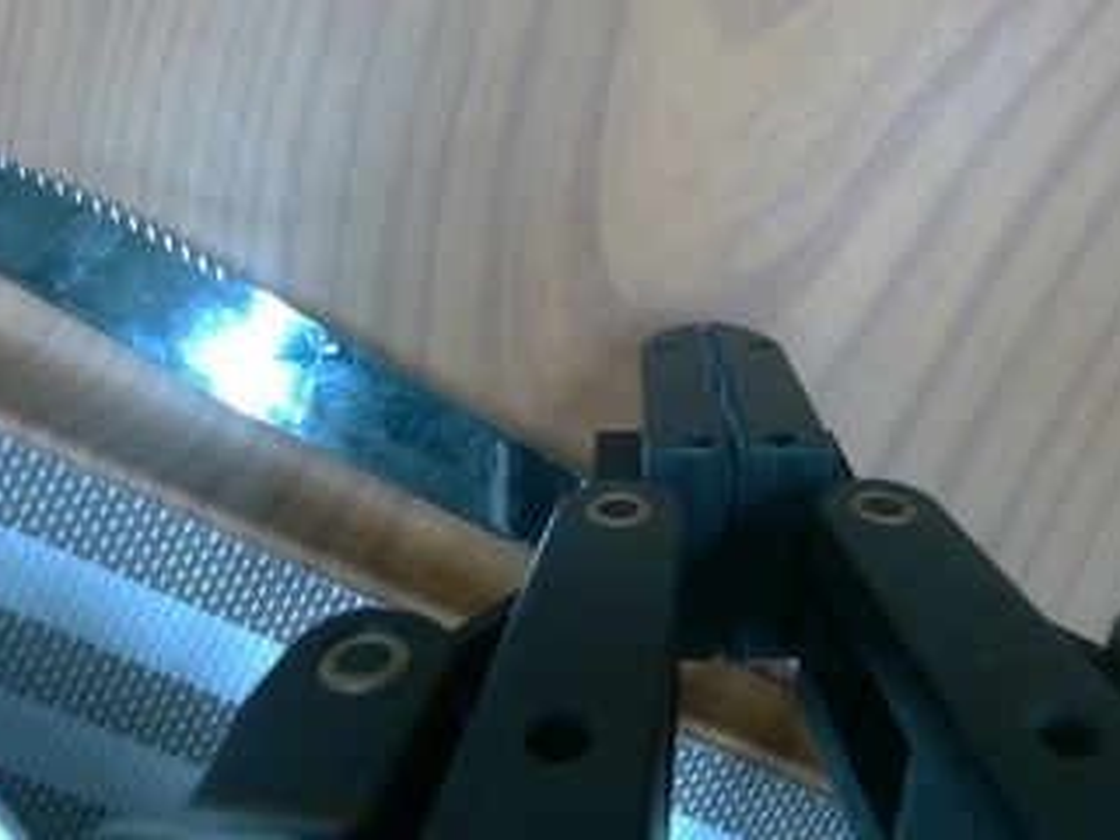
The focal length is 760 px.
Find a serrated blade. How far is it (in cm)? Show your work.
Position in the image: (54, 239)
Opposite edges: (203, 387), (257, 292)
Span in pixels = √((257 - 203)² + (387 - 292)²) = 109 px
Physical span ≈ 1.4 cm
Depth = focal length · physical span / span in pixels = 760 · 1.4 / 109 = 9.8 cm
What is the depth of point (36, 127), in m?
0.095
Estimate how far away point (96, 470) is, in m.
0.090
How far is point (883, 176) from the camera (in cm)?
10.6
